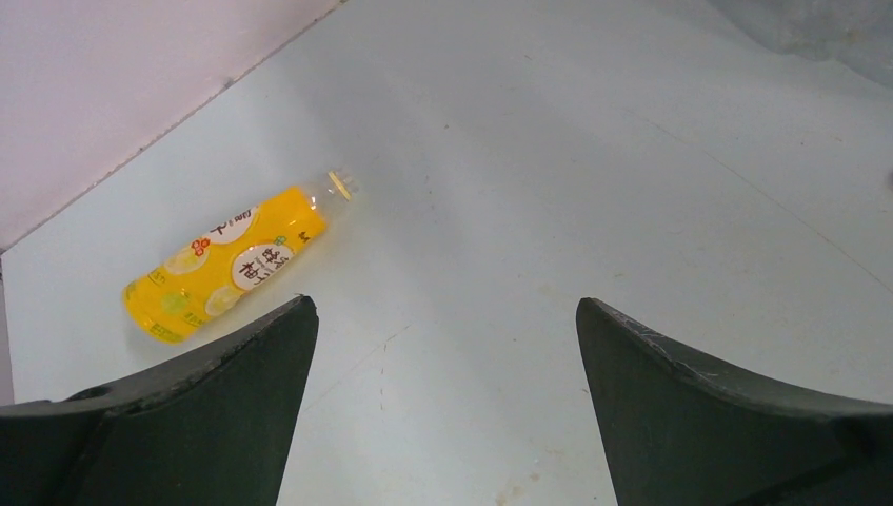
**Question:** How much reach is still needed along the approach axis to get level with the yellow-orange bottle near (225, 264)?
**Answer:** 5.9 in

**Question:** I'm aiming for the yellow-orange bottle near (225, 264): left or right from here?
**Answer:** left

